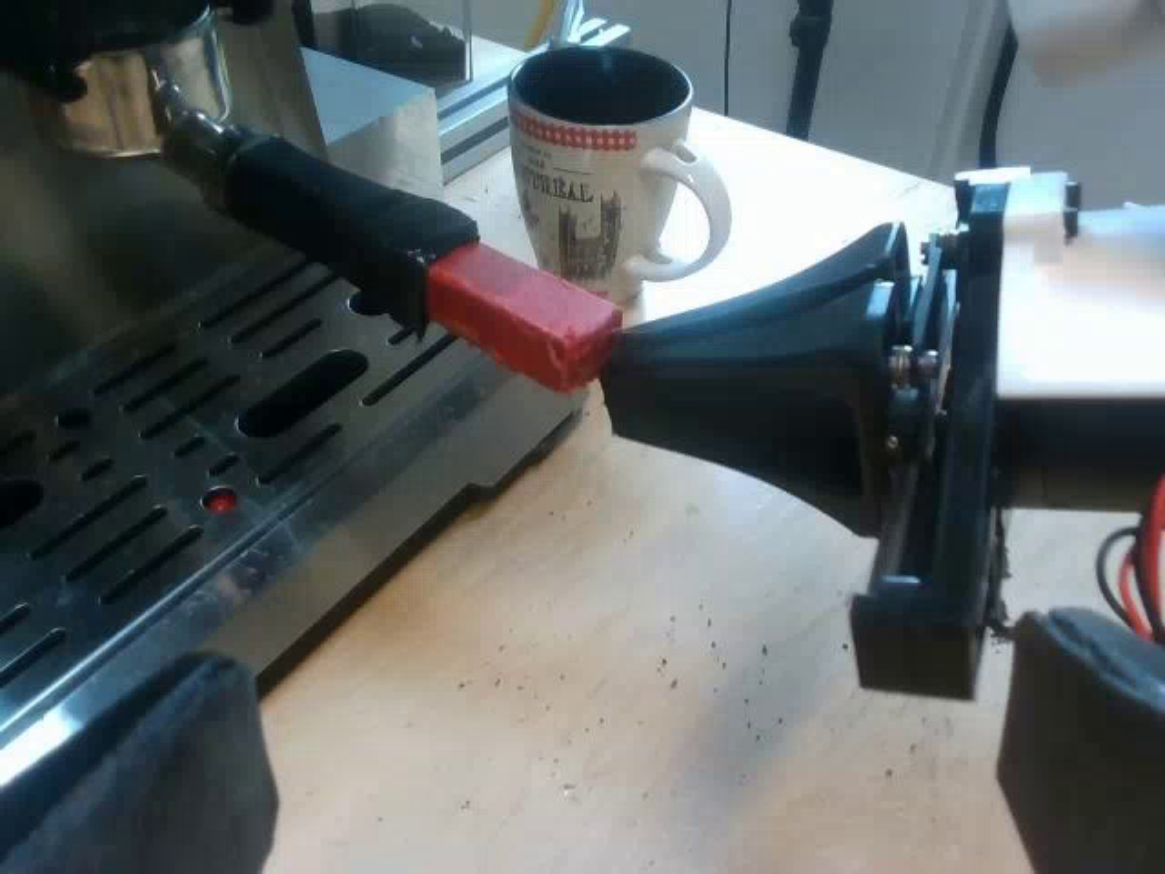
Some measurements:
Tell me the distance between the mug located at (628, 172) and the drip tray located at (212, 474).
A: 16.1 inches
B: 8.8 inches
B
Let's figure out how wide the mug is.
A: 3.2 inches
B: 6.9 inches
A
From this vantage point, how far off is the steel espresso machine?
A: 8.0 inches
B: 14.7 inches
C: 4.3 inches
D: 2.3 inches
B
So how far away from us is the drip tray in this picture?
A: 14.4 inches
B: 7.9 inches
A
